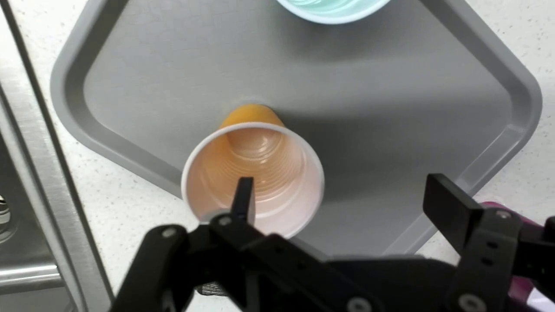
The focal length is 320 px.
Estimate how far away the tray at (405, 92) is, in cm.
31.4
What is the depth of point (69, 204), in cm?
32.3
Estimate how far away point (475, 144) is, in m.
0.351
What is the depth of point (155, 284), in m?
0.083
